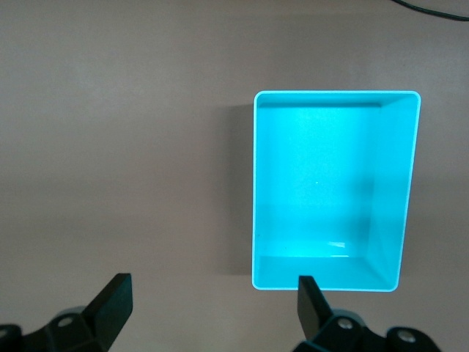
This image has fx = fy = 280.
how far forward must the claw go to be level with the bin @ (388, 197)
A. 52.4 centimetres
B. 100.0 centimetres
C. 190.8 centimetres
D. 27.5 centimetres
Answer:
D. 27.5 centimetres
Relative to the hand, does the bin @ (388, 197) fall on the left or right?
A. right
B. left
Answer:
A. right
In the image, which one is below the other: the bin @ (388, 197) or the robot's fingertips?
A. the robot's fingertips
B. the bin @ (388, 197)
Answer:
A. the robot's fingertips
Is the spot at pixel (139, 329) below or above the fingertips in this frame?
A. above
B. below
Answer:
B. below
